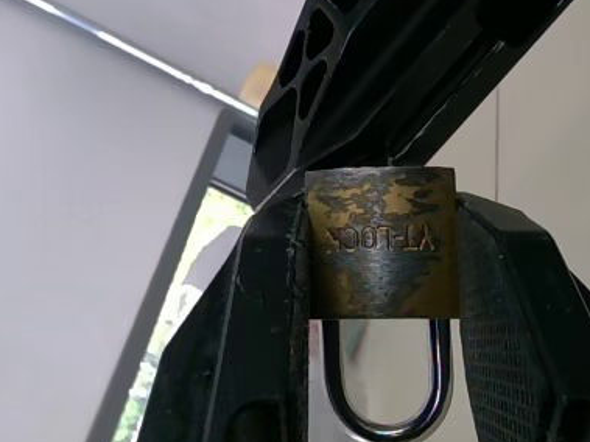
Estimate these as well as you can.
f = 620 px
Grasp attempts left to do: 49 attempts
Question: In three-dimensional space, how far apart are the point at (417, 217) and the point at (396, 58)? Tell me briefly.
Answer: Somewhere around 2.5 cm.

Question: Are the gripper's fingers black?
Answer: Yes, they are black.

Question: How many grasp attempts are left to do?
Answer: There are 49 attempts left to do.

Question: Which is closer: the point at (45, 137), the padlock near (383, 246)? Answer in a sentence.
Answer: The closer one is the padlock near (383, 246).

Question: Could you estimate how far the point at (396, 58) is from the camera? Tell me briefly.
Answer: 9.6 cm from the camera.

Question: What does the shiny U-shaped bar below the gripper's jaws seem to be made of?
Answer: It seems to be made of polished metal.

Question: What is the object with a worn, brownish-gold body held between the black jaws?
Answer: It is a padlock.

